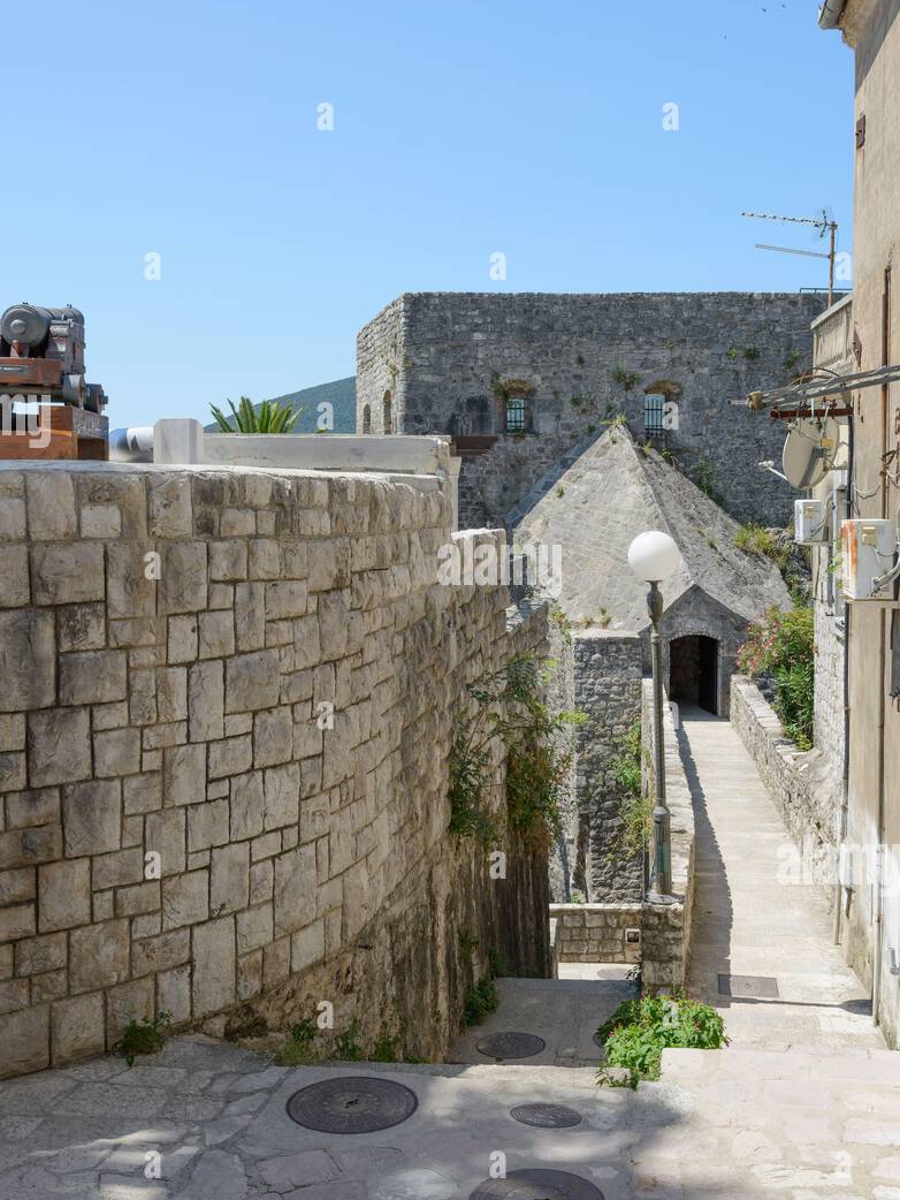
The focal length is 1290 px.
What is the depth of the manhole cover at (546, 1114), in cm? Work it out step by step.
Endpoints: (510, 1113), (582, 1118)
Real size ≈ 25.9 cm
Size in the image = sqrt((582 - 510)^2 + (1118 - 1113)^2) = 72 px
Distance = focal length * real size / size in the image = 1290 * 25.9 / 72 = 464.0 cm
